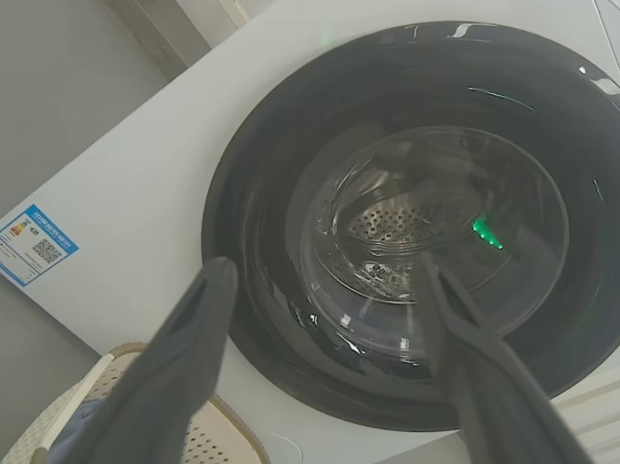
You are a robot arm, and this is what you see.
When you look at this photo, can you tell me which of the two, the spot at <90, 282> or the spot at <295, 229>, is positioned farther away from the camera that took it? the spot at <90, 282>
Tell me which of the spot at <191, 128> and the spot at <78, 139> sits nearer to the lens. the spot at <191, 128>
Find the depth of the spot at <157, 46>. about 101.3 cm
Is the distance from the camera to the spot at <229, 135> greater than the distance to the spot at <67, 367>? no
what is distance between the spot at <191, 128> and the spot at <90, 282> about 24.1 cm
